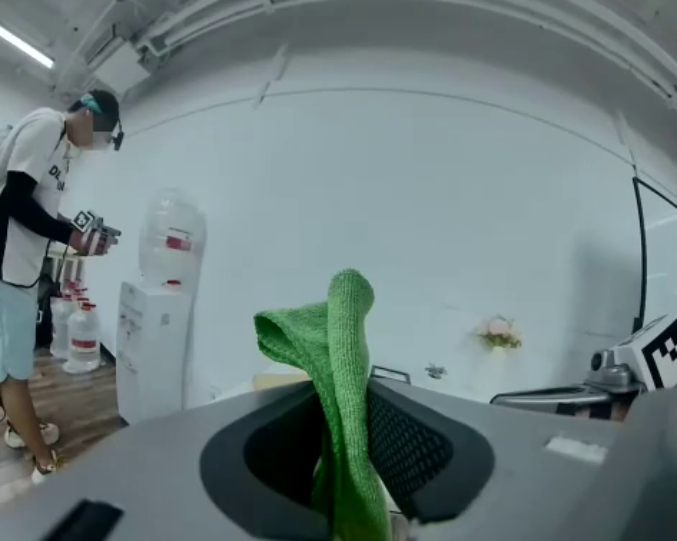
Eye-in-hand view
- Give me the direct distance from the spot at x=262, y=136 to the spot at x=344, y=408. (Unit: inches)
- 57.8 in
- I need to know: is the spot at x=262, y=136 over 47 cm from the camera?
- Yes
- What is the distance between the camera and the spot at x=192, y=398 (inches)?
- 40.5 in
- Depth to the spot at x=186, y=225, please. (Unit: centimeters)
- 104.5 cm
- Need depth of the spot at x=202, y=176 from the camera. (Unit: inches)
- 48.6 in
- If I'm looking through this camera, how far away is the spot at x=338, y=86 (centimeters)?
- 110.2 cm
